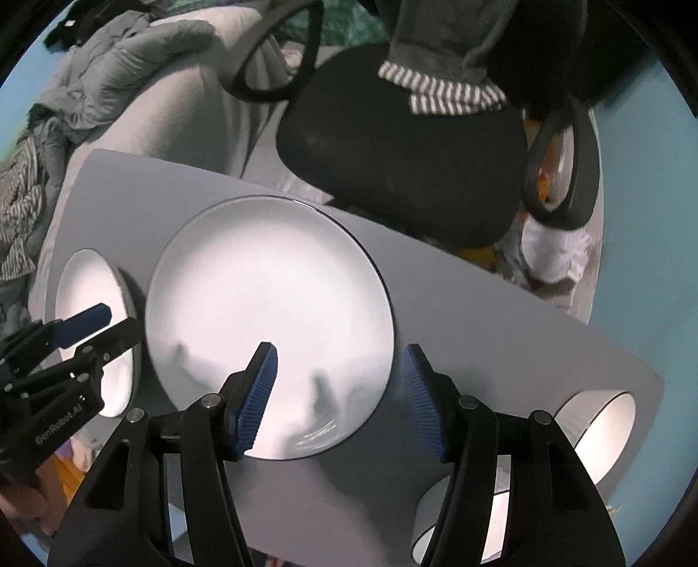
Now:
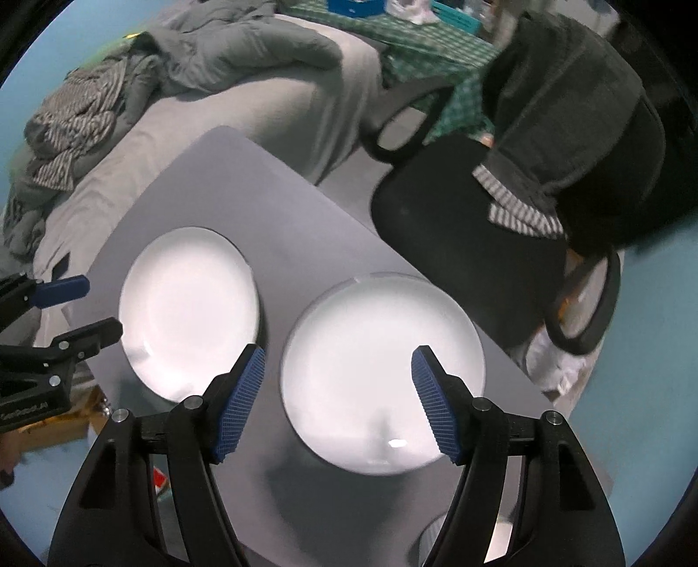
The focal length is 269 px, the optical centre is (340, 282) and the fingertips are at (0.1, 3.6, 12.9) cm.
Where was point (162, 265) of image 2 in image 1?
[77, 295]
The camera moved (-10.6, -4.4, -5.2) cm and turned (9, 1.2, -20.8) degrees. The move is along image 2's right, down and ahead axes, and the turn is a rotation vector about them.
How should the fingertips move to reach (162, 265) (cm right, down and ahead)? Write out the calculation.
Match in image 1: (77, 295)
Lens distortion: too large to triangulate
Estimated depth ≈ 24.5 cm
Right of the camera ≈ -19.2 cm
Down from the camera ≈ -1.8 cm
From the fingertips = (right, down, depth) − fingertips = (-19.2, -1.8, 24.5) − (0.1, 3.6, 12.9) = (-19.3, -5.4, 11.6) cm
Between the fingers? no
